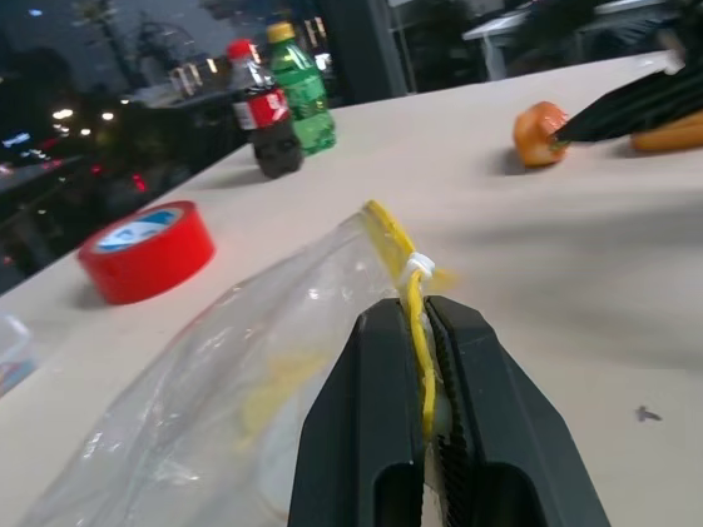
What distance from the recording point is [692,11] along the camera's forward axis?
0.695 ft

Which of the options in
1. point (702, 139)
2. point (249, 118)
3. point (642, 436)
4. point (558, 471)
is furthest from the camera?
point (249, 118)

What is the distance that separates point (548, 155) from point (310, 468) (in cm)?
38.3

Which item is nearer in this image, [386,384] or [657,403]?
[386,384]

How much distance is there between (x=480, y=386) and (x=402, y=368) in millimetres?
11

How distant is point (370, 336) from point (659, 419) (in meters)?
0.154

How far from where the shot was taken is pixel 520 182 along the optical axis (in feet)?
1.287

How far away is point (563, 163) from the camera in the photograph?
1.312 ft

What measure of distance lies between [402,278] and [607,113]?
0.579 feet

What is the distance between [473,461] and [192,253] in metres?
0.408

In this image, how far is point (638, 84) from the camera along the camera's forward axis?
0.722ft

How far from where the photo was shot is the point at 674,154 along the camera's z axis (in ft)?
1.163

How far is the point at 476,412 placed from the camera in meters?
0.064

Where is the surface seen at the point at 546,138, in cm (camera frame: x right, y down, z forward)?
(15.2, -9.8, 38.4)

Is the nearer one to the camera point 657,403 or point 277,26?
point 657,403

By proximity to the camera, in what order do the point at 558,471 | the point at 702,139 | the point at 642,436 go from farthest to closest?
the point at 702,139 → the point at 642,436 → the point at 558,471

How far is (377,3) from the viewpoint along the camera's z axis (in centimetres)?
129.2

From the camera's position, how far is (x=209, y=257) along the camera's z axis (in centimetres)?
45.4

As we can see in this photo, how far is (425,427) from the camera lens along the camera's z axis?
2.75 inches

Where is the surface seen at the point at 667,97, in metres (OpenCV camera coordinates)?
(0.139, -0.074, 0.215)

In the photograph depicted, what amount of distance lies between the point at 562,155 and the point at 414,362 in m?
0.378

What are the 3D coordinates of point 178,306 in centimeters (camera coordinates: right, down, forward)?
(-13.6, 3.4, 39.4)

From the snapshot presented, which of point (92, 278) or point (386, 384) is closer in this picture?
point (386, 384)
